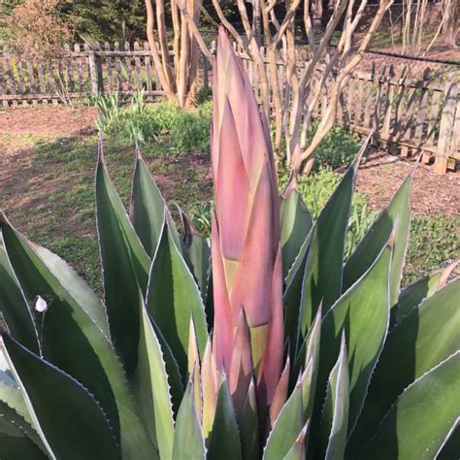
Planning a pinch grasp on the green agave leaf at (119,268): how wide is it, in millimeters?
Looks like 143 millimeters.
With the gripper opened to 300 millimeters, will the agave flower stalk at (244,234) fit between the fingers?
Yes
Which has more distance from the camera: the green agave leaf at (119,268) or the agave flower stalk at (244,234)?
My answer is the green agave leaf.
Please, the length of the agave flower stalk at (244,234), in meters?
Estimated 1.008 meters.
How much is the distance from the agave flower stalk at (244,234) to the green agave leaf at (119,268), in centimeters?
Best guess: 56.7 centimeters.
